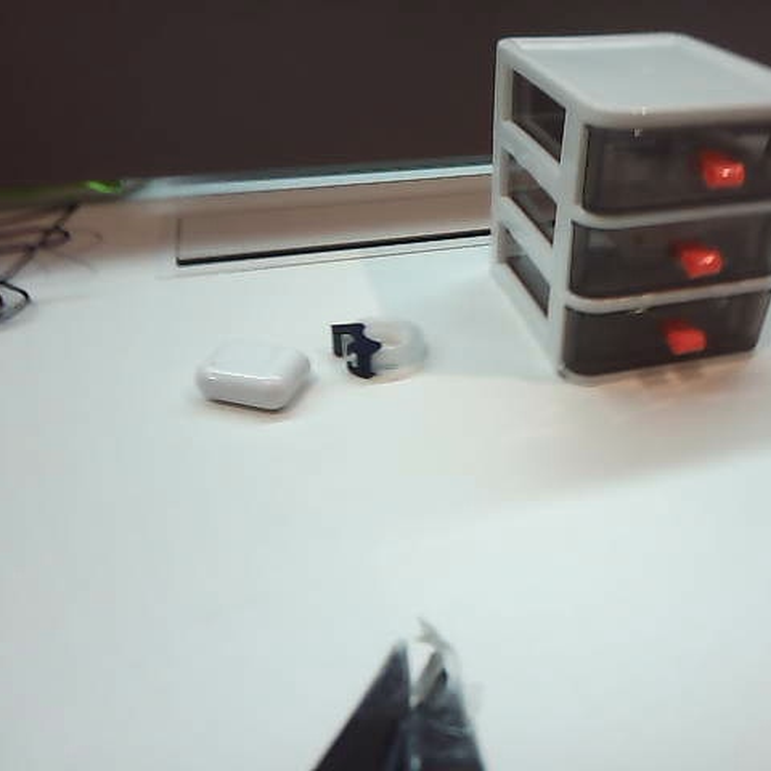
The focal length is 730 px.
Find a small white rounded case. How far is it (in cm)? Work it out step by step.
Location: (259, 376)
Endpoints: (199, 366), (304, 382)
Size in the image = √((304 − 199)² + (382 − 366)²) = 106 px
Real size ≈ 5.7 cm
Depth = focal length × real size / size in the image = 730 × 5.7 / 106 = 39.3 cm
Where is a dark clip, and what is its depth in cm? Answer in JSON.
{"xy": [352, 346], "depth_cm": 42.6}
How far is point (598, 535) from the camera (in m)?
0.330
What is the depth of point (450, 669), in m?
0.276
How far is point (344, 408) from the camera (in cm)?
40.4
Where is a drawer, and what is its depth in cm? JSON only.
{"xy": [606, 344], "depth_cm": 41.6}
